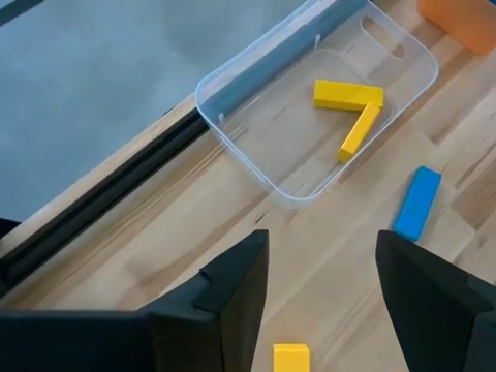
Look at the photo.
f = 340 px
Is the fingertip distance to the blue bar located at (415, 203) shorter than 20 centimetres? No.
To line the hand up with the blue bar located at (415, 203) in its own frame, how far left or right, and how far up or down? Right 10.9 centimetres and down 7.4 centimetres.
